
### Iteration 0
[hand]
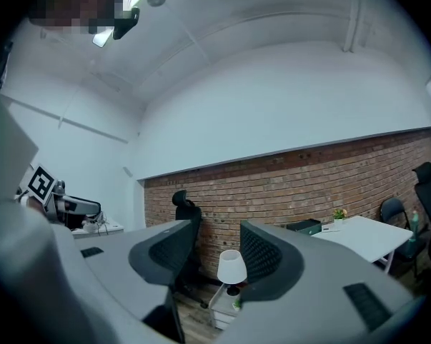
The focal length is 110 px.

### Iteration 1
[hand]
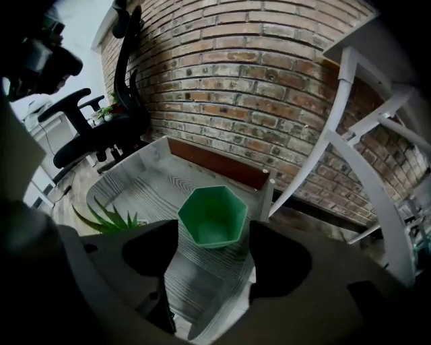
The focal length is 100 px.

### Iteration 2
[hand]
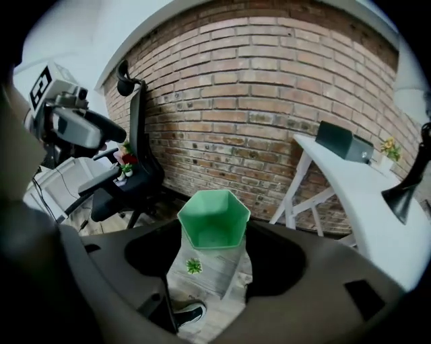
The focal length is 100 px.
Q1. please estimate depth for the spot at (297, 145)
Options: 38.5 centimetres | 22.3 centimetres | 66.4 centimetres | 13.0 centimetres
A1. 38.5 centimetres

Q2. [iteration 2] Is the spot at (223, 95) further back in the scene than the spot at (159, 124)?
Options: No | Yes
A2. No

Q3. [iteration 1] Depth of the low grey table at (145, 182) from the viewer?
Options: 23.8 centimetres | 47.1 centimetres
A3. 23.8 centimetres

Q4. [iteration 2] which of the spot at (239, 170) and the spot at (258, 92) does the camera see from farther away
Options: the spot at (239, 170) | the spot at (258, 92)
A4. the spot at (239, 170)

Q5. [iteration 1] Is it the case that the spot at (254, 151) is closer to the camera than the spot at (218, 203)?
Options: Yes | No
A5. No

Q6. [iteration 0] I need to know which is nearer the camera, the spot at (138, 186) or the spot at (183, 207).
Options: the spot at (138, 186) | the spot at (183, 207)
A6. the spot at (183, 207)

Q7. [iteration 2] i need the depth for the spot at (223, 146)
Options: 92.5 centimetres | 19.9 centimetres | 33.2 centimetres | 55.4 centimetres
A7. 55.4 centimetres

